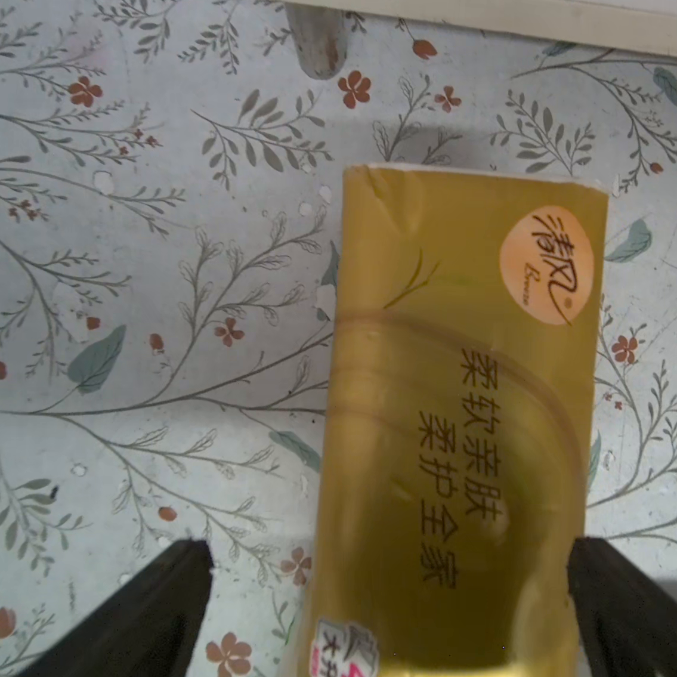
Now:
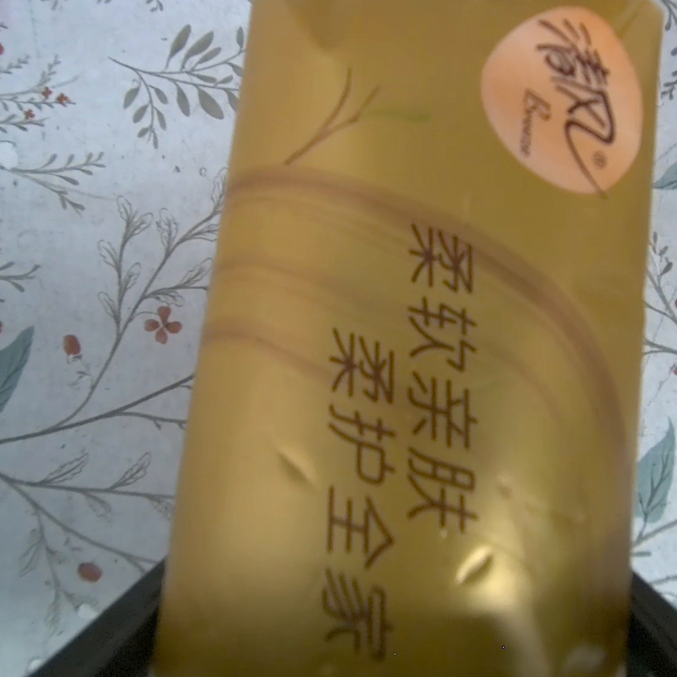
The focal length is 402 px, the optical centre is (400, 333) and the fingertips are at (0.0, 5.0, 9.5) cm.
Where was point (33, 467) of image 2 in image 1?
[124, 434]
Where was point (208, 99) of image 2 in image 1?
[271, 154]
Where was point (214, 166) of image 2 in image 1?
[274, 210]
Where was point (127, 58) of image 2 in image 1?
[206, 112]
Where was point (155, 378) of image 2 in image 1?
[222, 373]
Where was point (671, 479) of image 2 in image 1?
[595, 474]
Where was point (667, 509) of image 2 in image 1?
[590, 494]
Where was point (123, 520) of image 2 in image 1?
[194, 477]
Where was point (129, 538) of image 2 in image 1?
[198, 491]
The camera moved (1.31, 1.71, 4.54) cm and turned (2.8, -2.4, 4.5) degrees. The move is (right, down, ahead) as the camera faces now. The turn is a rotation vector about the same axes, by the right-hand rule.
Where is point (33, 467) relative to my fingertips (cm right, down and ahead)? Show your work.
In image 1: (124, 434)
Lens distortion: small
Corrected for the turn = (124, 434) rotated by (-2.8, 2.4, -4.5) degrees = (154, 473)
Shift in x = 154 - 33 = 121 px
Pixels from centre = 154 - 400 = -246 px
Depth = (focal length · move right - pixels from centre · move ahead) / shift = (402 · 1.31 - (-246) · 4.54) / 121 = (526.62 - (-1116.84)) / 121 = 1643.46 / 121 = 13.6 cm
Right of the camera ≈ -12.4 cm
Down from the camera ≈ 4.3 cm
Offset = (right, down, depth) - fingertips = (-12.4, 4.3, 13.6) - (0.0, 5.0, 9.5) = (-12.4, -0.7, 4.1) cm
Between the fingers? no
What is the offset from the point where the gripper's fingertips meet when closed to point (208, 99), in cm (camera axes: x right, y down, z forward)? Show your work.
In image 1: (271, 154)
Lens distortion: small
Corrected for the turn = (271, 154) rotated by (-2.8, 2.4, -4.5) degrees = (279, 189)
Shift in y = 189 - 99 = 90 px
Pixels from centre = 189 - 333 = -144 px
Depth = (focal length · move down - pixels from centre · move ahead) / shift = (402 · 1.71 - (-144) · 4.54) / 90 = (687.42 - (-653.76)) / 90 = 1341.18 / 90 = 14.9 cm
Right of the camera ≈ -7.1 cm
Down from the camera ≈ -8.2 cm
Offset = (right, down, depth) - fingertips = (-7.1, -8.2, 14.9) - (0.0, 5.0, 9.5) = (-7.1, -13.2, 5.4) cm
Between the fingers? no
